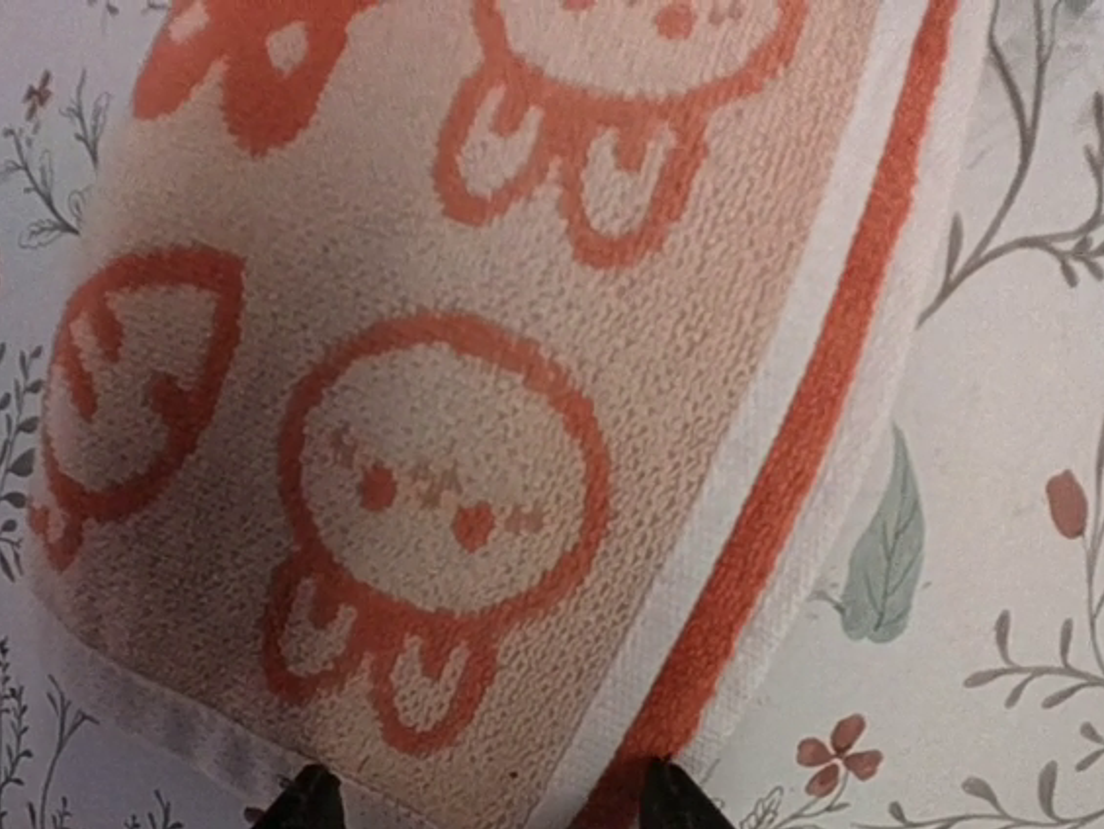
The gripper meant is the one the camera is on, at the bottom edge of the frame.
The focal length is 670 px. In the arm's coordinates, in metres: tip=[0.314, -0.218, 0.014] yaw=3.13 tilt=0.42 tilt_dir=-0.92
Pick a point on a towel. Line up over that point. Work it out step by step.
Towel: at (481, 347)
Going straight down, the gripper lands at: (493, 795)
Offset right in the picture ~ -0.003 m
Offset up in the picture ~ 0.067 m
Picture right, in the arm's axes = (cos(yaw), sin(yaw)) = (cos(3.13), sin(3.13)) = (-1.000, 0.012)
Picture up, in the arm's axes = (-sin(yaw), cos(yaw)) = (-0.012, -1.000)
Move = offset right * picture right + offset up * picture up = -0.003 * (-1.000, 0.012) + 0.067 * (-0.012, -1.000) = (0.002, -0.067) m
New position = tip + move = (0.314, -0.218) + (0.002, -0.067) = (0.316, -0.285) m
Distance to move = sqrt(0.002**2 + (-0.067)**2) = 0.067 m
Already lined up (within 0.02 m)? 0.067 >= 0.02, so no
